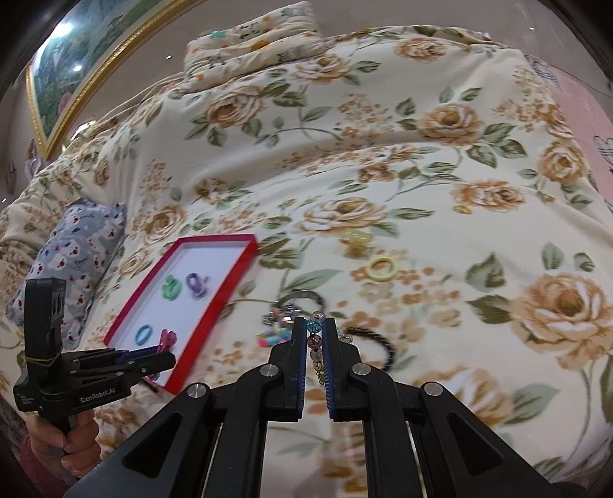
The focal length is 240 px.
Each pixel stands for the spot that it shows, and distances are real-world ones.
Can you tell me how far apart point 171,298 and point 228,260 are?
0.423ft

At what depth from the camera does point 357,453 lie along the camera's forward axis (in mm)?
129

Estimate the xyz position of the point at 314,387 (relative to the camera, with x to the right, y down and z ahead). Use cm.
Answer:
(0.3, 11.2, 19.0)

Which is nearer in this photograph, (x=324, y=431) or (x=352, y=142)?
(x=324, y=431)

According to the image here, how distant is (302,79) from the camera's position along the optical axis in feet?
1.57

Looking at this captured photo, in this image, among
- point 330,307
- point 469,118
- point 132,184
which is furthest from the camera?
point 132,184

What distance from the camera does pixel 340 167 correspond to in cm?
52.3

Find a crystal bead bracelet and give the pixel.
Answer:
(314, 341)

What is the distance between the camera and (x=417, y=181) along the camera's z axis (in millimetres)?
412

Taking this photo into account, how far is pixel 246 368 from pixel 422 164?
509 millimetres

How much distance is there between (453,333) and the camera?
0.19 meters

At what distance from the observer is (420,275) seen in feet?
0.84

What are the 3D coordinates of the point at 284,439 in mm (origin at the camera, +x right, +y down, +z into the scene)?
(-22, 144, 152)

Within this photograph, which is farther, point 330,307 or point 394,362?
point 330,307

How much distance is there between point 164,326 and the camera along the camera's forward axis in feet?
1.04

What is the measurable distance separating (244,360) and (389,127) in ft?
1.92

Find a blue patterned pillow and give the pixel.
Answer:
(72,252)

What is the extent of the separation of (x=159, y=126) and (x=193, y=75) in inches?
7.86

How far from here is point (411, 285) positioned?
252mm
